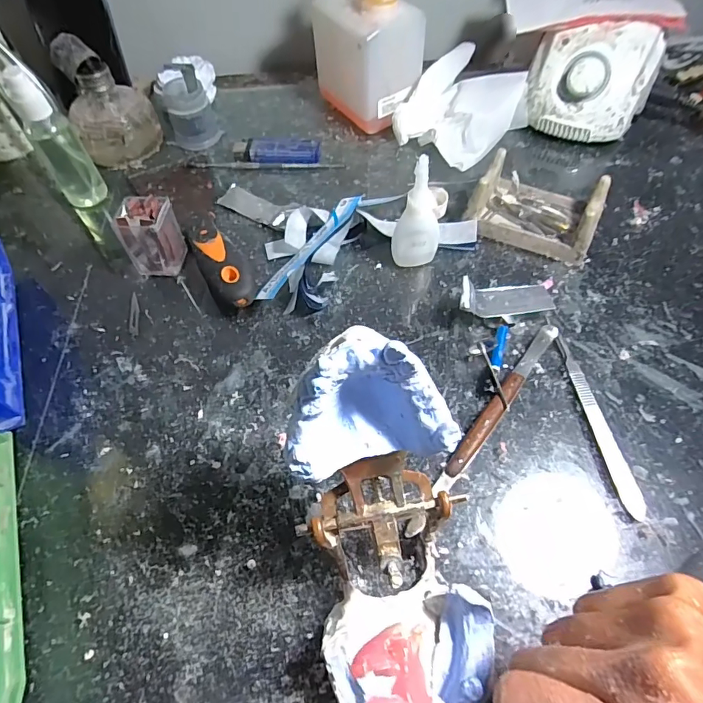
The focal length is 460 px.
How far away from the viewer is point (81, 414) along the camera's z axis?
0.30 meters

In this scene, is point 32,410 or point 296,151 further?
point 296,151

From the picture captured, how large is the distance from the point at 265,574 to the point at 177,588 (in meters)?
0.05

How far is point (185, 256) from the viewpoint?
14.66 inches

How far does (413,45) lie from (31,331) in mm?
397

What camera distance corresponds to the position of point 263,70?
53.5 centimetres

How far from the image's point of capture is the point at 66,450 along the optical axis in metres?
0.29

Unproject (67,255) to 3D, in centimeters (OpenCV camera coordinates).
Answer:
(-23.7, -8.0, 38.2)

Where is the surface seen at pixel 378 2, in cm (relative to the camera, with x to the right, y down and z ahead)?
(2.2, -28.7, 37.5)

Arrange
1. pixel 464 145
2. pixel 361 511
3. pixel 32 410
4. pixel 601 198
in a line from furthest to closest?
pixel 464 145 → pixel 601 198 → pixel 32 410 → pixel 361 511

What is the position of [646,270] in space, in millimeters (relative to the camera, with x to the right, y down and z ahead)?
(226, -62, 351)

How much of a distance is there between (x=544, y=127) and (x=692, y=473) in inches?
12.96

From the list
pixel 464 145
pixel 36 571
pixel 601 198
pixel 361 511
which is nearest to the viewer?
pixel 361 511

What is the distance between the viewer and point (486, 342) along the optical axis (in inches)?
12.03

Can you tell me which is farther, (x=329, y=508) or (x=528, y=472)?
(x=528, y=472)

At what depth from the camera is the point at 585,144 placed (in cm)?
43.6

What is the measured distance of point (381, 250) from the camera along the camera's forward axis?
371mm

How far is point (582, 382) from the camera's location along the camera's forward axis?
0.979 feet

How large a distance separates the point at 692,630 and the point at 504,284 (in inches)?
10.06

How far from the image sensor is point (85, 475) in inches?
11.01

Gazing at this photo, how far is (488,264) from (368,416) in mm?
217

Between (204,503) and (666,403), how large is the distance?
0.29 m
